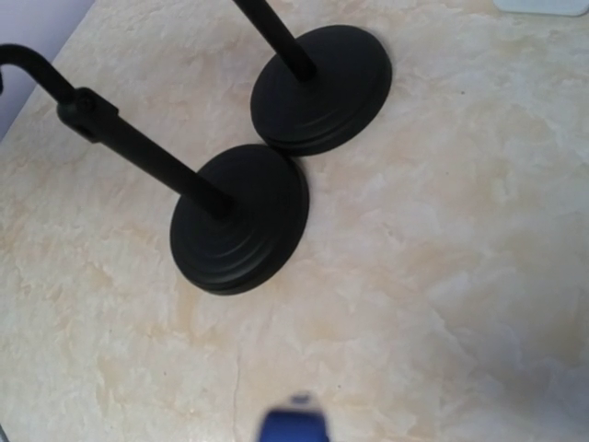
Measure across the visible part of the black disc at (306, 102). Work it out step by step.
True size: about 10.9 cm
Endpoints: (261, 137), (381, 44)
Size in the image = sqrt((381 - 261)^2 + (137 - 44)^2) = 152 px
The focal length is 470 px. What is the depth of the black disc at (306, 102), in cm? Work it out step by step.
Depth = focal length * true size / size in the image = 470 * 10.9 / 152 = 33.7 cm
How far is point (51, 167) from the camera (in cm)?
53.3
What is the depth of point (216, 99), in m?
0.411
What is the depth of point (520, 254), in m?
0.228
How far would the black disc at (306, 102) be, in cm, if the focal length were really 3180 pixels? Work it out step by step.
Depth = focal length * true size / size in the image = 3180 * 10.9 / 152 = 228.0 cm
